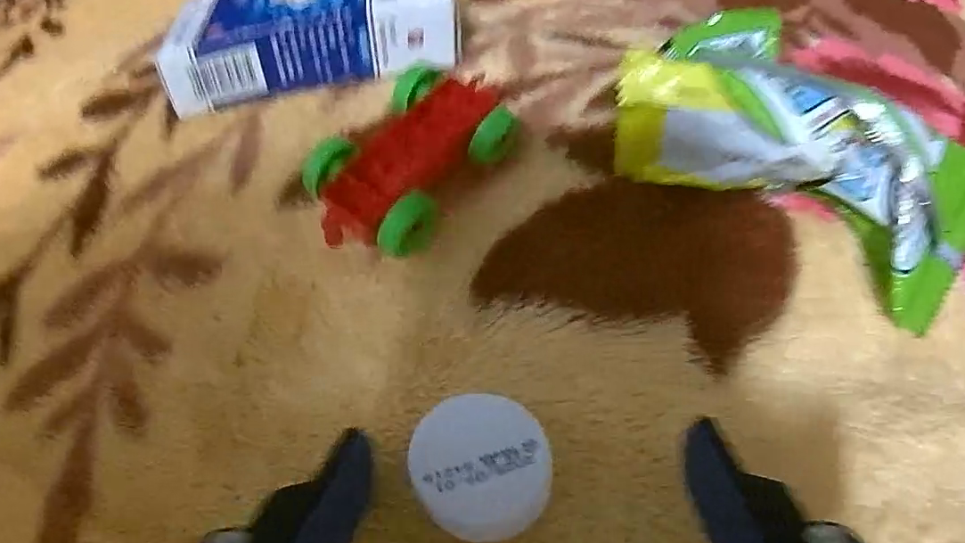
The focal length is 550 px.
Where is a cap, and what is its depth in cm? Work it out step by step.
Location: (479, 466)
Edge pixels: (408, 472), (552, 465)
Apparent size = √((552 − 408)² + (472 − 465)²) = 144 px
Real size ≈ 3.0 cm
Depth = focal length × real size ÷ apparent size = 550 × 3.0 ÷ 144 = 11.5 cm
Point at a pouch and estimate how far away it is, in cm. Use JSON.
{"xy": [790, 132], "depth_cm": 13.1}
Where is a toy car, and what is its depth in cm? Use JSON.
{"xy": [410, 161], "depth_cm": 15.2}
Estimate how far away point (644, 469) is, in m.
0.124
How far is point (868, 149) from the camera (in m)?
0.133
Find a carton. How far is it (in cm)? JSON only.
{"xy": [311, 33], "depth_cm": 16.6}
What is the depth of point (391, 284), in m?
0.151
